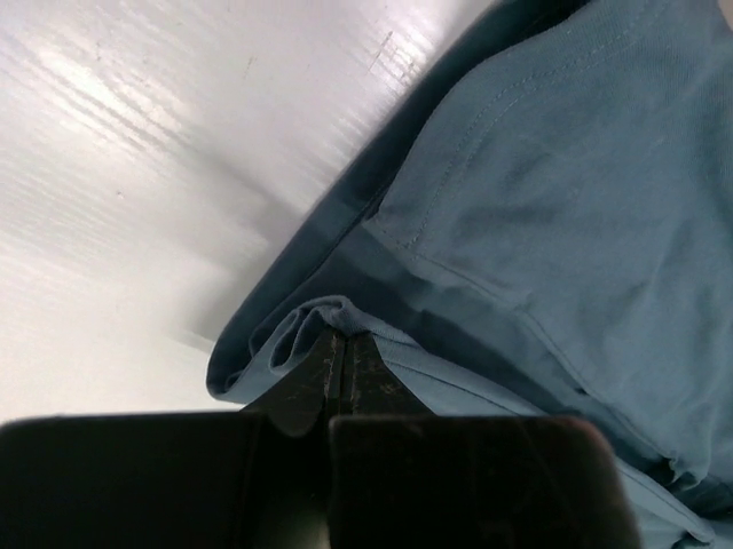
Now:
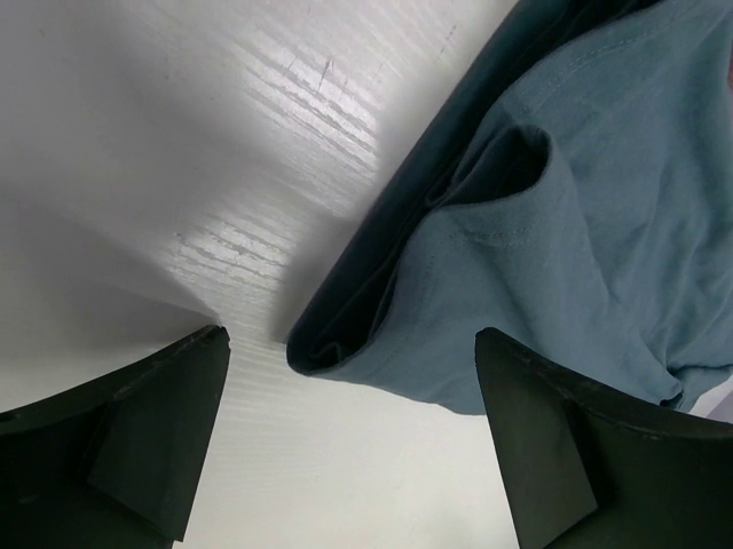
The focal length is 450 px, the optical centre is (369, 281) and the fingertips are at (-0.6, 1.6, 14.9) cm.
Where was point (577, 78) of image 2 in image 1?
[515, 115]
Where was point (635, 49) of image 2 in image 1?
[581, 89]
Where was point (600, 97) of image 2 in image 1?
[551, 139]
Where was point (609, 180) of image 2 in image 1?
[584, 228]
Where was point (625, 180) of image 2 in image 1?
[607, 233]
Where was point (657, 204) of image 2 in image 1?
[666, 264]
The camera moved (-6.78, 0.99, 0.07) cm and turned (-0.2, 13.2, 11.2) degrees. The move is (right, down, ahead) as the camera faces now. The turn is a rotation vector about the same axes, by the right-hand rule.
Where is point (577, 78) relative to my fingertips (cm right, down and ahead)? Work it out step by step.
In image 1: (515, 115)
Lens distortion: small
With the camera's turn undone = (515, 115) rotated by (0.2, -13.2, -11.2) degrees = (374, 105)
Disparity in x = 374 - 577 = -203 px
Pixels from centre = 374 - 369 = 5 px
Depth = (focal length × move right - pixels from centre × move ahead) / disparity = (450 × (-6.78) - 5 × 0.07) / (-203) = (-3051 - 0.35) / (-203) = -3051.35 / (-203) = 15.0 cm
Right of the camera = (x - centre x) × depth / focal length = (577 - 369) × 15.0 / 450 = 6.9 cm
Down from the camera = (y - centre y) × depth / focal length = (78 - 281) × 15.0 / 450 = -6.8 cm
Offset = (right, down, depth) - fingertips = (6.9, -6.8, 15.0) - (-0.6, 1.6, 14.9) = (7.5, -8.4, 0.1) cm
Is that point where the fingertips would close? no
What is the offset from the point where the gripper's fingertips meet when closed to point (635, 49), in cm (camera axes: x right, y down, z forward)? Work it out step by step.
In image 1: (581, 89)
Lens distortion: small
With the camera's turn undone = (581, 89) rotated by (0.2, -13.2, -11.2) degrees = (428, 75)
Disparity in x = 428 - 635 = -207 px
Pixels from centre = 428 - 369 = 59 px
Depth = (focal length × move right - pixels from centre × move ahead) / disparity = (450 × (-6.78) - 59 × 0.07) / (-207) = (-3051 - 4.13) / (-207) = -3055.13 / (-207) = 14.8 cm
Right of the camera ≈ 8.9 cm
Down from the camera ≈ -7.8 cm
Offset = (right, down, depth) - fingertips = (8.9, -7.8, 14.8) - (-0.6, 1.6, 14.9) = (9.5, -9.4, -0.1) cm
Is that point where the fingertips would close? no
